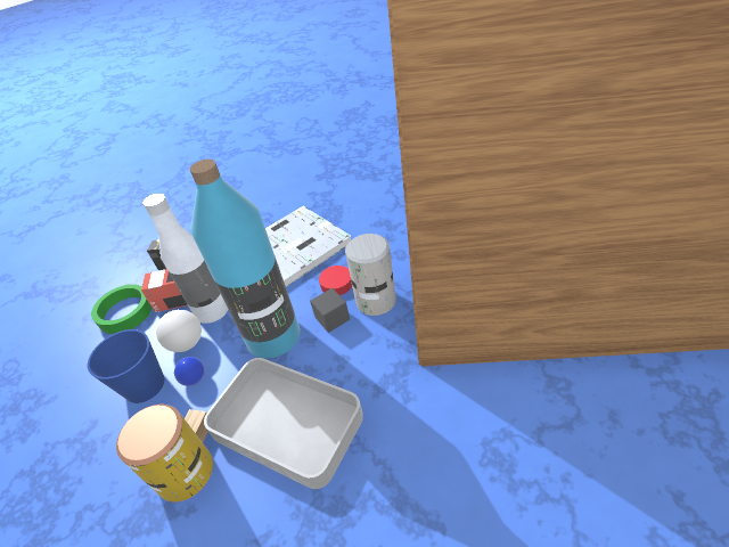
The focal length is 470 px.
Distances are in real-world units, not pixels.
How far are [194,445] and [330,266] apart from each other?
39.5cm

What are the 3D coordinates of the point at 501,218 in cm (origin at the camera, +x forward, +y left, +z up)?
(49.4, -14.3, 5.8)

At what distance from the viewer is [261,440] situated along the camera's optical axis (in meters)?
0.62

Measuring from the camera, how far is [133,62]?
1.89m

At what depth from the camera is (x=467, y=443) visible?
58.8 centimetres

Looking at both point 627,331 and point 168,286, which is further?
point 168,286

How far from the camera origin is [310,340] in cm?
74.1

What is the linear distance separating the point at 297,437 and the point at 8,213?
100.4 cm

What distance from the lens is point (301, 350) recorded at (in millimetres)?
729

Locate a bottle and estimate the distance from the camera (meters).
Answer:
[185,262], 0.706 meters

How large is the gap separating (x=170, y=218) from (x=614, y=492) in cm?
65.8

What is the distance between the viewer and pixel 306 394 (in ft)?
2.19

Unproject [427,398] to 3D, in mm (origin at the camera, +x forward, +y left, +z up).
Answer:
(641, -86, -169)

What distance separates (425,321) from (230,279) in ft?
0.84

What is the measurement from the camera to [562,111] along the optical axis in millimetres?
413

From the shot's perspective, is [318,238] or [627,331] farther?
[318,238]

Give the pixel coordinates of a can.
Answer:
[371,274]

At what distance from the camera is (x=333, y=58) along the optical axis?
1627mm

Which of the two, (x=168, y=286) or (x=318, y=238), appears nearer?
(x=168, y=286)

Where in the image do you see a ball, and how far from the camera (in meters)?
(189, 370), 0.680 meters
